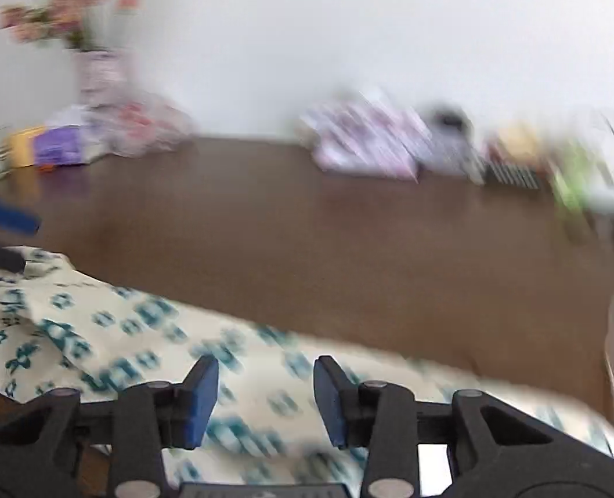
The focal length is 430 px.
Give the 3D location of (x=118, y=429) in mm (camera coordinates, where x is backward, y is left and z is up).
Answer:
(-71, 35, -34)

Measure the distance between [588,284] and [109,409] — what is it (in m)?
0.452

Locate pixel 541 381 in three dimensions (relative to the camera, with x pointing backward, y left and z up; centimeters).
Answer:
(-26.9, -17.0, -9.2)

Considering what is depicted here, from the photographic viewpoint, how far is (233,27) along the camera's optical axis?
0.865m

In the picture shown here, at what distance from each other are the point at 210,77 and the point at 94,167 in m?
0.347

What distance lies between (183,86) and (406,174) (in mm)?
614

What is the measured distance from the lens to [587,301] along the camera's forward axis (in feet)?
1.165

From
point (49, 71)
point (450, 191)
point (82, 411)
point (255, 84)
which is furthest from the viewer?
point (49, 71)

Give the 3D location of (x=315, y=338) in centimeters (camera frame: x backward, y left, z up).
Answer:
(-32.1, -0.7, -6.7)

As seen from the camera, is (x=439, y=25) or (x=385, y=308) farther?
(x=439, y=25)

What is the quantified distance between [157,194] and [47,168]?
1.289ft

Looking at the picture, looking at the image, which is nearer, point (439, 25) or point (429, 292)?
point (429, 292)

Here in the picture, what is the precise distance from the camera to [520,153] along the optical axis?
66.7 cm

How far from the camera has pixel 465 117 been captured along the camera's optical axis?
0.697 meters

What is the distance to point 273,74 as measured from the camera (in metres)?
0.879

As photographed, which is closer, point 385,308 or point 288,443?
point 288,443

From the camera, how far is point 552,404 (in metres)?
0.245

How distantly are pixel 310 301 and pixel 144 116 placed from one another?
2.536 ft

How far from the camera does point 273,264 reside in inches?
16.76

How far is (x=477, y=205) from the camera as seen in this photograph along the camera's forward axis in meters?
0.570

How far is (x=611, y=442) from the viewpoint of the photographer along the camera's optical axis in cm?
20.7

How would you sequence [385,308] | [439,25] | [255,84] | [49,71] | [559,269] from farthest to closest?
[49,71]
[255,84]
[439,25]
[559,269]
[385,308]

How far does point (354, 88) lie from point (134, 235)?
53.9 centimetres
